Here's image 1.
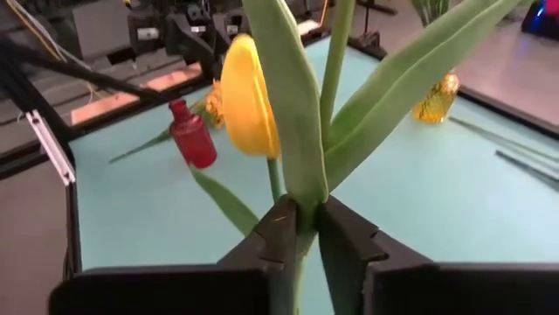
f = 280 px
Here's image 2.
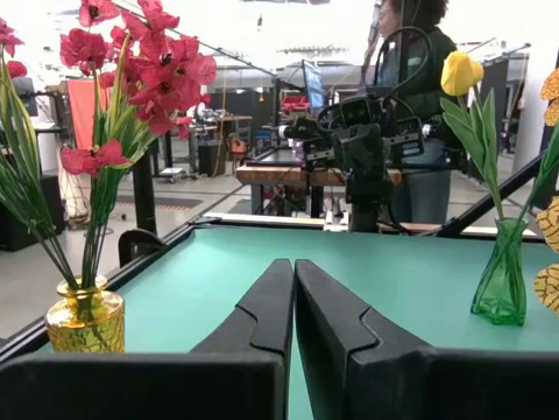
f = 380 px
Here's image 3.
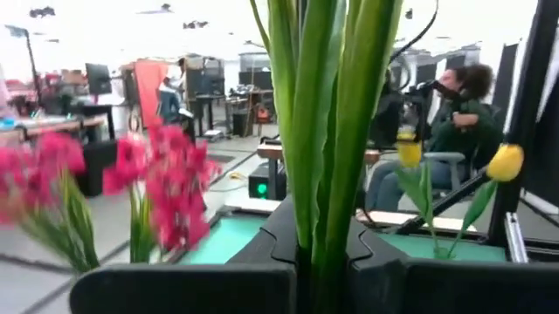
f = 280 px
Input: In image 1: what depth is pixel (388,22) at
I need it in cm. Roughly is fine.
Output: ~303 centimeters
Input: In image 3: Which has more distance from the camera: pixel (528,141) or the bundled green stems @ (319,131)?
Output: Pixel (528,141)
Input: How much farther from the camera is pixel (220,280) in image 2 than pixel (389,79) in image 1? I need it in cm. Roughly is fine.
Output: 48 centimeters
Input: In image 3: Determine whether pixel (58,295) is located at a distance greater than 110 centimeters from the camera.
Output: Yes
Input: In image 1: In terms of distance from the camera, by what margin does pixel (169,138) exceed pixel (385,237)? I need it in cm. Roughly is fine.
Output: ~53 centimeters
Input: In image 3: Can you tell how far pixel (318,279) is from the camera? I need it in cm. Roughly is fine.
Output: ~7 centimeters
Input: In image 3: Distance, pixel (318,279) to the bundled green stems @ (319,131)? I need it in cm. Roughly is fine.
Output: ~4 centimeters
